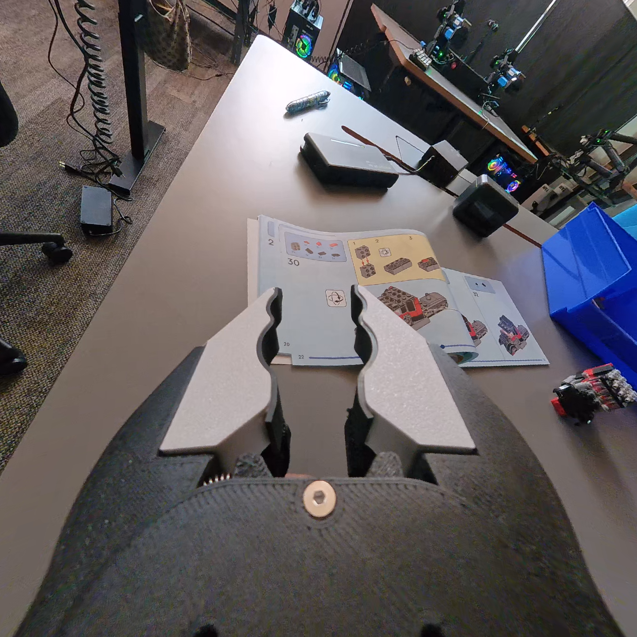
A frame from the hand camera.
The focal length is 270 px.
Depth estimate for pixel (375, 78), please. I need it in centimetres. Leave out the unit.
203.9
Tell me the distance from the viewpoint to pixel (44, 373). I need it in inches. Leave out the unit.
28.9
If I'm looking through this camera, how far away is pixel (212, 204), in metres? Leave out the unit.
0.210
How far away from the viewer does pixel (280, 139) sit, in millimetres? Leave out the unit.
304
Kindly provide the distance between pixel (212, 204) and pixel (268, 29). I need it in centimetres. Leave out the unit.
312.6
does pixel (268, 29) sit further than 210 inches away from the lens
nope
